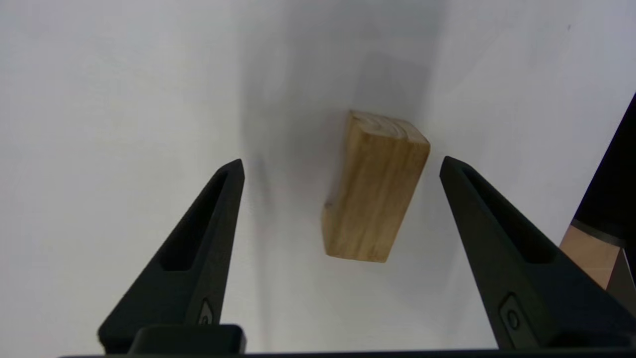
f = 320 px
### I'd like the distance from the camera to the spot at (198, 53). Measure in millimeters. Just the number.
127

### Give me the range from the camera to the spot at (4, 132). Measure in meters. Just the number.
0.135

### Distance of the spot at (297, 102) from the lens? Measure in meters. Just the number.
0.140

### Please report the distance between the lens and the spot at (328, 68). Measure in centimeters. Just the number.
13.4

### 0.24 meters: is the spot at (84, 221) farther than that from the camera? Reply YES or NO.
NO.

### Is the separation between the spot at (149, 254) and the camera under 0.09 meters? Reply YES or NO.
NO.

